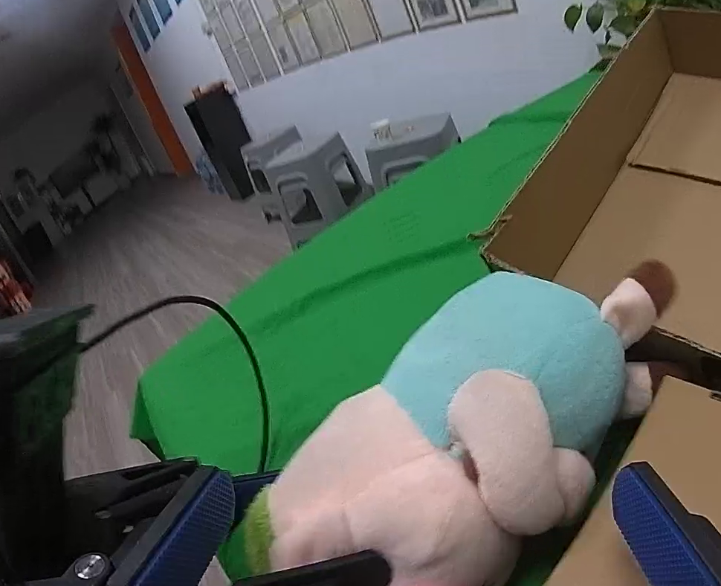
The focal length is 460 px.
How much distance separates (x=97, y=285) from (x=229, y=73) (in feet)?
7.290

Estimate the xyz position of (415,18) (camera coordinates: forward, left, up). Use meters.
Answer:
(1.560, -0.181, 1.089)

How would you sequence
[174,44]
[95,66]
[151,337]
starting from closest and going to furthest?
[151,337] < [174,44] < [95,66]

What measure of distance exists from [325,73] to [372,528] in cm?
245.9

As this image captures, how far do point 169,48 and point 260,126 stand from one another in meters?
1.593

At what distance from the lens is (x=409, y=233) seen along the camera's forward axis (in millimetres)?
513

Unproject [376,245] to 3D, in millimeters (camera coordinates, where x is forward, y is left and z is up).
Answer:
(521, -18, 55)

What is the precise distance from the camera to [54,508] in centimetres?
13.4

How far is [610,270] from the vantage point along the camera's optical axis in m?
0.286

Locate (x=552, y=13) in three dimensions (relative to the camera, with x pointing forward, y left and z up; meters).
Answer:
(1.114, -0.549, 0.877)

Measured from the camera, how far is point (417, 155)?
150.8 centimetres

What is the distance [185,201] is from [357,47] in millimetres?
3089

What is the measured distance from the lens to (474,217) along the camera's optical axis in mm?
488

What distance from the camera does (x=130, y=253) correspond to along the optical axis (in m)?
3.953

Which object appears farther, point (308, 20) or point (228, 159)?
point (228, 159)

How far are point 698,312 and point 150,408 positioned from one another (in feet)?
1.644

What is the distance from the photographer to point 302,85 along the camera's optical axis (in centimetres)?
249.5

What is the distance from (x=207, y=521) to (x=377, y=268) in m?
0.395

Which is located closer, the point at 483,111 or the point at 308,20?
the point at 483,111

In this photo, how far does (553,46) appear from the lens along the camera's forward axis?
119.0 cm

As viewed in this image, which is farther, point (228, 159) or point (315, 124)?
point (228, 159)

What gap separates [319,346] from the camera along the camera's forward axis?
408mm

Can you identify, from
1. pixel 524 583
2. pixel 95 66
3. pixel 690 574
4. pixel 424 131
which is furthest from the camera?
pixel 95 66
